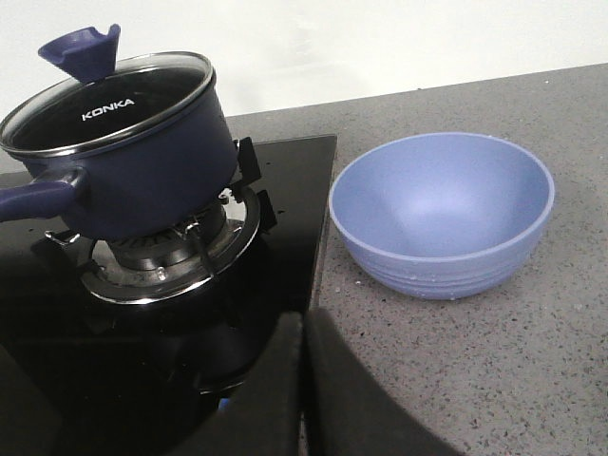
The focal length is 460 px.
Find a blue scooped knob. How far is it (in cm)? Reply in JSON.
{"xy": [83, 52], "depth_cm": 33.7}
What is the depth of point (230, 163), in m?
0.40
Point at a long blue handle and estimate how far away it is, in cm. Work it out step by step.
Pixel: (36, 199)
Endpoints: (36, 181), (38, 217)
Span in the image = sqrt((38 - 36)^2 + (217 - 181)^2) = 36 px
Actual span: about 2.4 cm
Depth = focal length * actual span / span in the image = 460 * 2.4 / 36 = 30.7 cm
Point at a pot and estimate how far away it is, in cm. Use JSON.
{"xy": [125, 147], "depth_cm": 31.8}
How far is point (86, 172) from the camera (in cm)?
32.2
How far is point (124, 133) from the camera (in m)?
0.31
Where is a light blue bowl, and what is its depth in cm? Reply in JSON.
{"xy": [440, 214], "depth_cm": 39.5}
